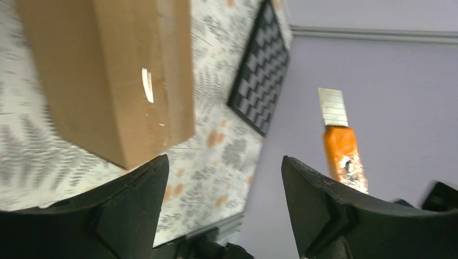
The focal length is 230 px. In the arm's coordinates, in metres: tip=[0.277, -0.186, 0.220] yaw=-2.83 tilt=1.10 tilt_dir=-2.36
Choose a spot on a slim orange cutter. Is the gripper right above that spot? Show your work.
Slim orange cutter: at (341, 147)
Spot straight below the gripper: (130, 129)
Error right in the picture ≈ 0.061 m
Error up in the picture ≈ -0.002 m
Picture right, in the arm's axes = (cos(yaw), sin(yaw)) = (cos(-2.83), sin(-2.83)) = (-0.952, -0.307)
Picture up, in the arm's axes = (-sin(yaw), cos(yaw)) = (0.307, -0.952)
Move = error right × picture right + error up × picture up = 0.061 × (-0.952, -0.307) + (-0.002) × (0.307, -0.952) = (-0.059, -0.017) m
New position = tip + move = (0.277, -0.186) + (-0.059, -0.017) = (0.218, -0.203) m
Length of the move = √((-0.059)² + (-0.017)²) = 0.061 m
Lined up (within 0.02 m)? 0.061 ≥ 0.02, so no
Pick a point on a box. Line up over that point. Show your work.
Box: at (107, 64)
Spot straight below the gripper: (130, 129)
Error right in the picture ≈ -0.010 m
Error up in the picture ≈ 0.055 m
Picture right, in the arm's axes = (cos(yaw), sin(yaw)) = (cos(-2.83), sin(-2.83)) = (-0.952, -0.307)
Picture up, in the arm's axes = (-sin(yaw), cos(yaw)) = (0.307, -0.952)
Move = error right × picture right + error up × picture up = -0.010 × (-0.952, -0.307) + 0.055 × (0.307, -0.952) = (0.026, -0.049) m
New position = tip + move = (0.277, -0.186) + (0.026, -0.049) = (0.303, -0.235) m
Length of the move = √(0.026² + (-0.049)²) = 0.055 m
Lined up before the move (within 0.02 m)? 0.055 ≥ 0.02, so no
